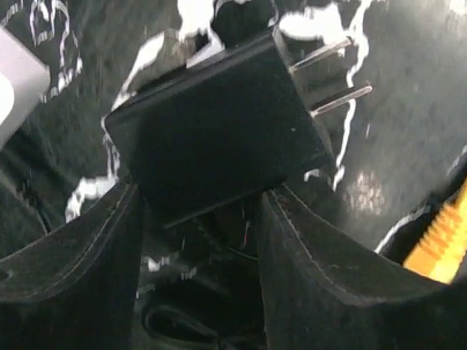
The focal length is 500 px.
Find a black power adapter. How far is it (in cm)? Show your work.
Pixel: (217, 127)
Edges: (215, 55), (271, 186)
Span in pixels = √((271 − 215)² + (186 − 55)²) = 142 px
True span ≈ 3.6 cm
Distance from the camera = focal length × true span ÷ span in pixels = 500 × 3.6 ÷ 142 = 12.7 cm
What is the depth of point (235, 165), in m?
0.13
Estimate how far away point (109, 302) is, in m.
0.09
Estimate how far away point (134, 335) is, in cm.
17.8
